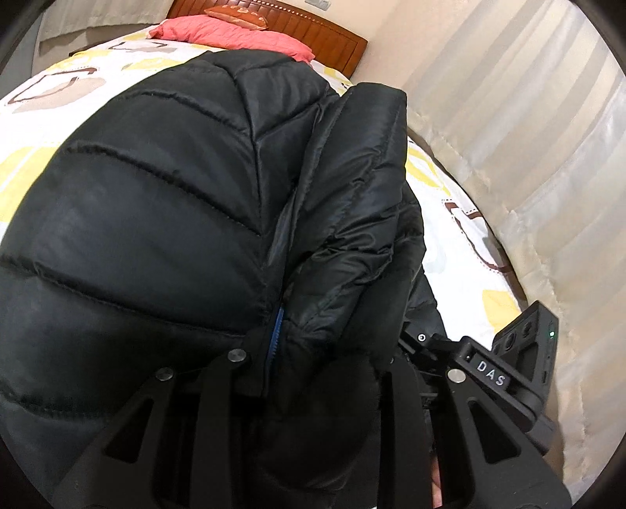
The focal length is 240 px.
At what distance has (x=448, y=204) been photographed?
0.504m

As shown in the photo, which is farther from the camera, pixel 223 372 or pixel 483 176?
pixel 483 176

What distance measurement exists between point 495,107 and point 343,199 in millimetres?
772

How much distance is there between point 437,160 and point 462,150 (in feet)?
0.360

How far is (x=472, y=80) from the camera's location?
1.705ft

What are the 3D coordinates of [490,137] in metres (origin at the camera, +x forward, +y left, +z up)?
(0.507, -0.524, 0.344)

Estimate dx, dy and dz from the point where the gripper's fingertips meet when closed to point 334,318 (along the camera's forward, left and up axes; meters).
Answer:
(-0.026, -0.010, 0.007)

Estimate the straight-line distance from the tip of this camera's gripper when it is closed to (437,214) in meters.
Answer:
0.397

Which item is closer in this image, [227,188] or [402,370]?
[402,370]

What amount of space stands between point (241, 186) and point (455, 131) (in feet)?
2.634

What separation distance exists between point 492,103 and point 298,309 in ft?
2.725

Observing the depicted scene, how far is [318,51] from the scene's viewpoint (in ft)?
3.786

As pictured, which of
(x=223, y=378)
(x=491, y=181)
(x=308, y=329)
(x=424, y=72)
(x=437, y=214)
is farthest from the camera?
(x=424, y=72)

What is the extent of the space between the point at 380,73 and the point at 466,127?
779 millimetres

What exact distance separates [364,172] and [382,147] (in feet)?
0.070

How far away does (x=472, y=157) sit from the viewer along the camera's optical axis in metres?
0.572

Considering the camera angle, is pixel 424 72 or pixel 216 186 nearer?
pixel 216 186

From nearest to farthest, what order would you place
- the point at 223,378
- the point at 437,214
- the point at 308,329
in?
the point at 223,378 < the point at 308,329 < the point at 437,214

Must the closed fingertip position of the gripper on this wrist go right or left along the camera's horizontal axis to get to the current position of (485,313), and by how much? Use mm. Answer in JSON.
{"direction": "right", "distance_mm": 265}

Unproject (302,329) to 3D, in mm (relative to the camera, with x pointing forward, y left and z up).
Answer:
(102, 5, -33)

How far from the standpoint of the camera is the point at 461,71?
0.547m

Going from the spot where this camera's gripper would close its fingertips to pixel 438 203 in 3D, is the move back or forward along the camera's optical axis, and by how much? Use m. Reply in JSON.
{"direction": "forward", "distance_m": 0.338}

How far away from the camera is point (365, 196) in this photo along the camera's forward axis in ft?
0.378

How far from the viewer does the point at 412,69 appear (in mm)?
810

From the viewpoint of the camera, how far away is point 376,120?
121 mm

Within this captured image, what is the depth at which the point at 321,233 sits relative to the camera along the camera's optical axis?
0.370ft

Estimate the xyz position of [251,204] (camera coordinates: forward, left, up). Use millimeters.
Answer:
(126, 33, 27)
